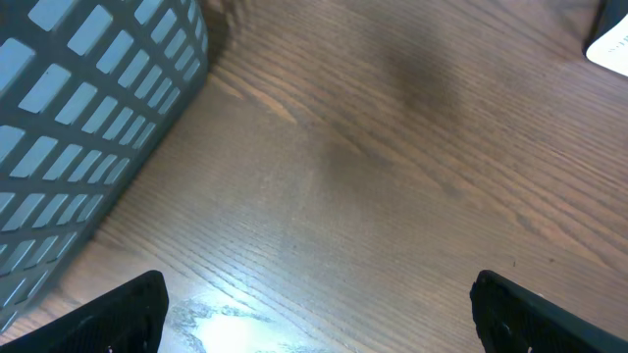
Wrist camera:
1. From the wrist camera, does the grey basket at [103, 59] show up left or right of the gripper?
left
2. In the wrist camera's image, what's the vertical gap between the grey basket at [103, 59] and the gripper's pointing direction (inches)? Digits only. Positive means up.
2.1
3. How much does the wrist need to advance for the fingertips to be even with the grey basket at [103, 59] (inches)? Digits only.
4.6
